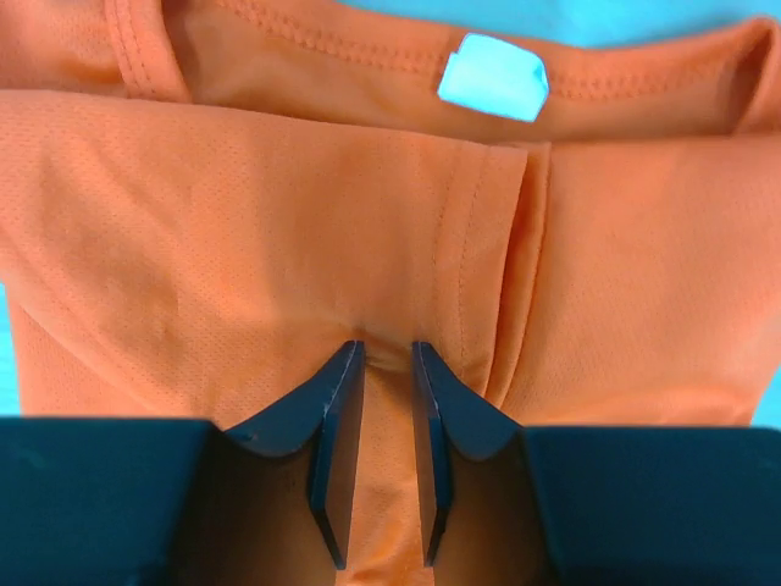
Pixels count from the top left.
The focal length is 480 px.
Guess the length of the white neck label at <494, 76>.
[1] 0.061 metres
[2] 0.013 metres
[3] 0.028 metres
3
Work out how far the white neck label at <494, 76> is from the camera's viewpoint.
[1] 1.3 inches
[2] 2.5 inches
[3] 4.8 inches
3
